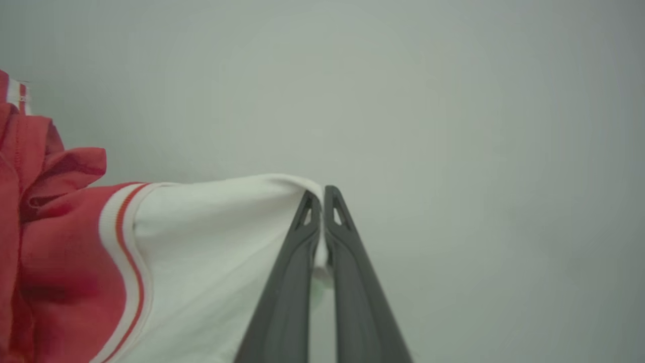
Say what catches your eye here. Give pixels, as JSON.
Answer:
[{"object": "garment", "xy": [201, 252]}]

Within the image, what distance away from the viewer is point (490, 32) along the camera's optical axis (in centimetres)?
29.9

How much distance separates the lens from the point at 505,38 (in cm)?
29.7

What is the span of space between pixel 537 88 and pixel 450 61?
114 millimetres

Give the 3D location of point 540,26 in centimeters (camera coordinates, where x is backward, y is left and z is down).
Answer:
(-28.8, -27.1, -18.8)

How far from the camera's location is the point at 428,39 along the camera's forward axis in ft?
1.02

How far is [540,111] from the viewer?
304mm

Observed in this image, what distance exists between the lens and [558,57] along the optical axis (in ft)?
0.95

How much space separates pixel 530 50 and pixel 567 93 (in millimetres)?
73

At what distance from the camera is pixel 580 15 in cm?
28.0

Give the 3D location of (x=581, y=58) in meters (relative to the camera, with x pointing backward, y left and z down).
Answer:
(-0.287, -0.326, -0.150)

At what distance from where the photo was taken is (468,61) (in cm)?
30.8

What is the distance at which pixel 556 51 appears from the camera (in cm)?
29.0
